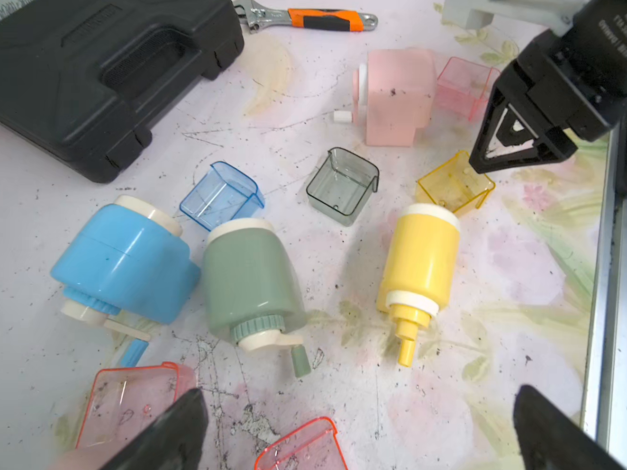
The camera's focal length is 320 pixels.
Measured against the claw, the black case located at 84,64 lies left.
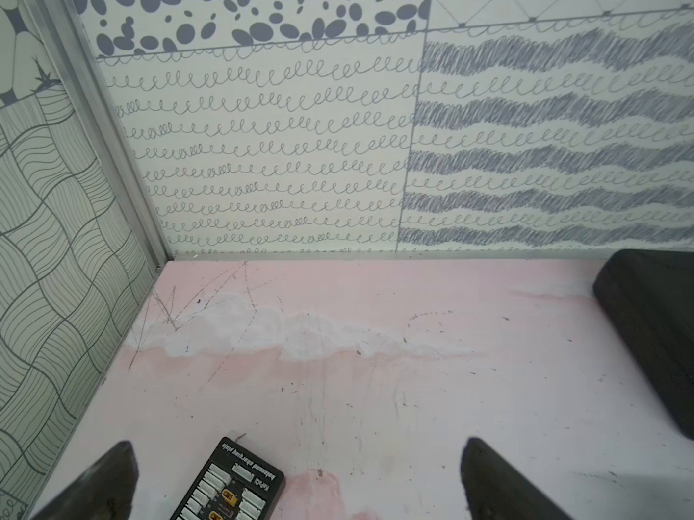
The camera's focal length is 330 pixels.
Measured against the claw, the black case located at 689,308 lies right.
